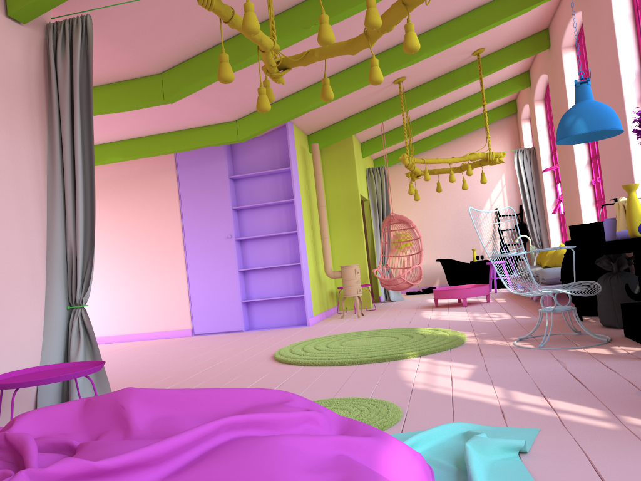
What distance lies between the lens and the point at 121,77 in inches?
217

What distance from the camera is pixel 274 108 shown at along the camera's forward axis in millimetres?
7389

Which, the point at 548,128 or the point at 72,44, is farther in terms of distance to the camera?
the point at 548,128

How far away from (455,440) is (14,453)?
1.77 meters

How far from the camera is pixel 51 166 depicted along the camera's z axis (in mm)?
3781

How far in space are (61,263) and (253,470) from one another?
9.34ft

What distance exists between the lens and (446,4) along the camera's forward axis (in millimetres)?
6403

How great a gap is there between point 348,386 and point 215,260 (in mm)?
4928

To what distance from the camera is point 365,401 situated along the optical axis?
10.7 feet

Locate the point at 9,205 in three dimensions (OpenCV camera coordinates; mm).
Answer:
(-1915, -257, 3413)

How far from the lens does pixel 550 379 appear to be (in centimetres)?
344

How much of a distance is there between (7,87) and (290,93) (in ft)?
13.9

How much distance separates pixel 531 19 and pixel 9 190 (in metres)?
7.26

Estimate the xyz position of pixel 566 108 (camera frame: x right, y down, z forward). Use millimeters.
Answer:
(3549, -1996, 8018)

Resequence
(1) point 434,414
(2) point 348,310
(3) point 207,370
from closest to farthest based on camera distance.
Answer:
(1) point 434,414, (3) point 207,370, (2) point 348,310

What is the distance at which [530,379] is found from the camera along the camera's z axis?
11.5ft

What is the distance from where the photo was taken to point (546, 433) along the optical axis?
97.6 inches

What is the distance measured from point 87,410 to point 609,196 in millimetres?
6281

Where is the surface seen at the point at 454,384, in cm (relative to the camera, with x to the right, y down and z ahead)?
(86, 89, 357)

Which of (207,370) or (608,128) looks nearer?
(608,128)

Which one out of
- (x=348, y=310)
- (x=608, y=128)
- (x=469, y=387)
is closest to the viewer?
(x=469, y=387)

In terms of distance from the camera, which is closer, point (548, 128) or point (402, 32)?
point (402, 32)

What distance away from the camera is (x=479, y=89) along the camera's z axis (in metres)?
10.6
